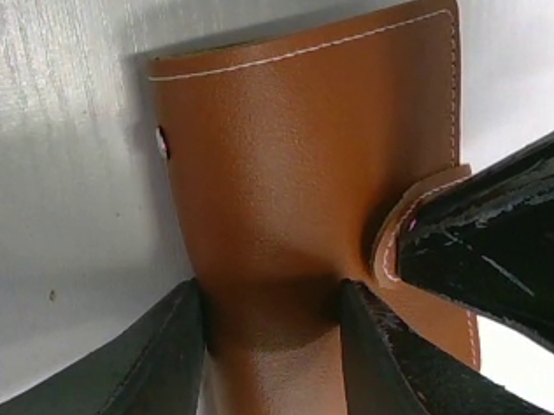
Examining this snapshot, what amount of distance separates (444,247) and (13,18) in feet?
0.292

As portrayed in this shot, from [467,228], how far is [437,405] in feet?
0.187

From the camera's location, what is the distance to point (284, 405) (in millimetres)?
152

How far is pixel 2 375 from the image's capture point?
0.434 feet

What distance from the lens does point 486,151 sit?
7.26 inches

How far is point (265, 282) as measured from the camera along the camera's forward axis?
0.457 feet

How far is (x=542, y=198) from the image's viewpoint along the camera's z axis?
0.394 ft

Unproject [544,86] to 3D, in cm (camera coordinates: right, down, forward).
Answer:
(7.2, -3.2, 18.9)

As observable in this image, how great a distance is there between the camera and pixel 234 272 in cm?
13.7

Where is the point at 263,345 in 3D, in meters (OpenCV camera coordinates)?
(-0.002, 0.028, 0.144)

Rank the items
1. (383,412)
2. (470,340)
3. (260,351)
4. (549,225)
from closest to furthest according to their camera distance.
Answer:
1. (383,412)
2. (549,225)
3. (260,351)
4. (470,340)

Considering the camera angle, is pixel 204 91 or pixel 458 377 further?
pixel 204 91

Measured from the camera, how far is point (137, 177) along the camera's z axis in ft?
0.441

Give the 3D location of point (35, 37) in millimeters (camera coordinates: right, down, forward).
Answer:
(-39, -28, 116)

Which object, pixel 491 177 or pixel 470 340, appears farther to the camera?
pixel 470 340

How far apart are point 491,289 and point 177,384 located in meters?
0.060

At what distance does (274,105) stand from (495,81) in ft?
0.250

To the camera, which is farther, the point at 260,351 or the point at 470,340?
the point at 470,340

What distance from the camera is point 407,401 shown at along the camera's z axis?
0.282ft

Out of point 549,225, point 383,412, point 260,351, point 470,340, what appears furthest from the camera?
point 470,340

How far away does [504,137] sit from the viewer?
0.612 feet

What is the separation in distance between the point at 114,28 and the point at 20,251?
0.043m

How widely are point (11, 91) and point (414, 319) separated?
100 mm
